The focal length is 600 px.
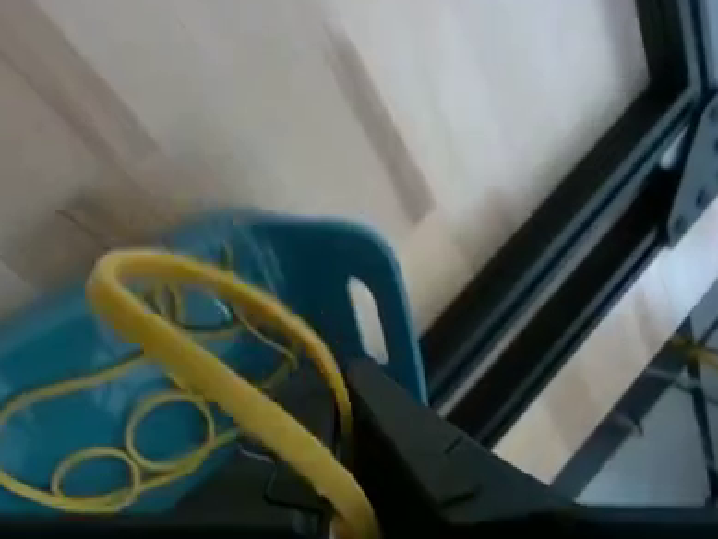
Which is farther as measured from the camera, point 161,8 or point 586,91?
point 586,91

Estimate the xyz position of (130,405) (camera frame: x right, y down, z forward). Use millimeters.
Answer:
(-77, 46, 194)

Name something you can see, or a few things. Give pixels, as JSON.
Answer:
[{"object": "yellow rubber band", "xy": [185, 322]}]

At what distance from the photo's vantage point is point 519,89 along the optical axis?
0.875ft

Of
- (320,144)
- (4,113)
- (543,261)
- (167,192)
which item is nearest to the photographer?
(4,113)

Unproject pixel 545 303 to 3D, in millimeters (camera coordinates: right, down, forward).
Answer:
(92, 17, 312)

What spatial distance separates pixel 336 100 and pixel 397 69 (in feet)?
0.094

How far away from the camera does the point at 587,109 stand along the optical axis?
0.982ft

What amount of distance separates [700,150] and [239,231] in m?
0.276

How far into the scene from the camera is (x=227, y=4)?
180mm

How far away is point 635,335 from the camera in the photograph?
38.4 cm

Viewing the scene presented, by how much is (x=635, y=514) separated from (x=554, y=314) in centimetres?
28.9

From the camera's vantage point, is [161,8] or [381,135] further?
[381,135]

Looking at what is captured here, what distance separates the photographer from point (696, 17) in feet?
0.990

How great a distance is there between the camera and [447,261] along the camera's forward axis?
0.273 meters

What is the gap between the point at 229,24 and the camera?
0.182 meters

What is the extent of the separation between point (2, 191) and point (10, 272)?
2.4 centimetres

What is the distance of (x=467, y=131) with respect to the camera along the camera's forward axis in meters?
0.257
